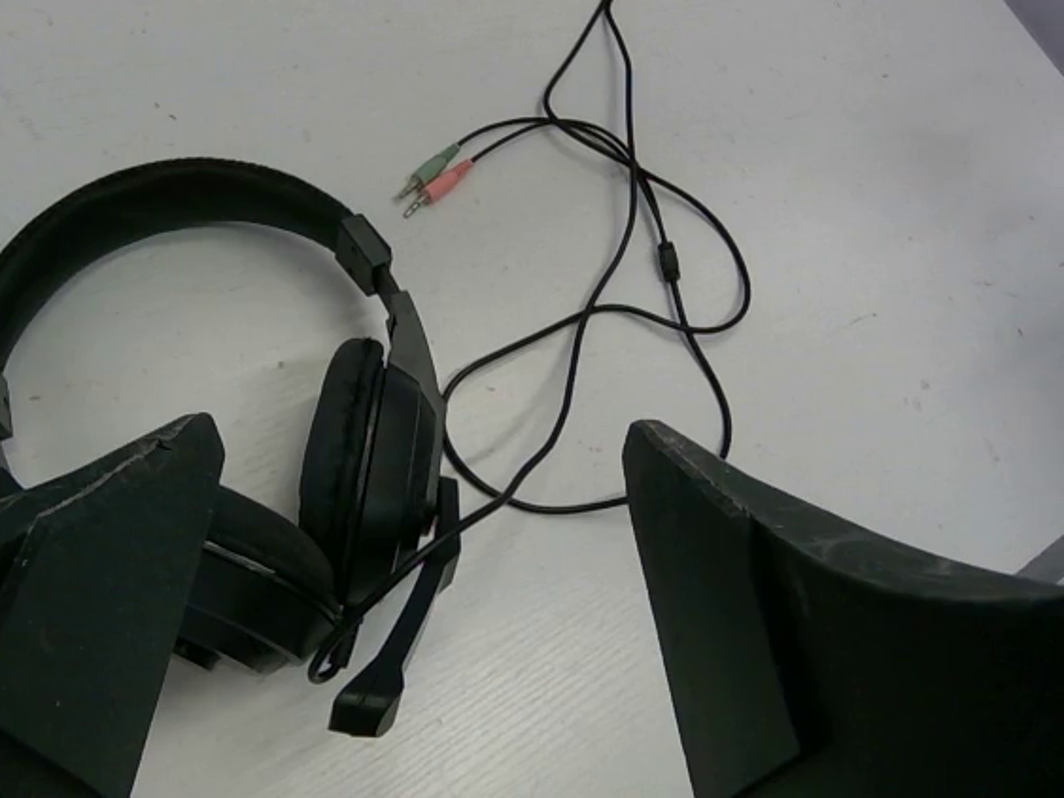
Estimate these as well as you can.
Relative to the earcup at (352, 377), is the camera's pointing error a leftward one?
No
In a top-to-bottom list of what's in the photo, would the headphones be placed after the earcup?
Yes
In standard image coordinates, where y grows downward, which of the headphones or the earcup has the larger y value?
The headphones
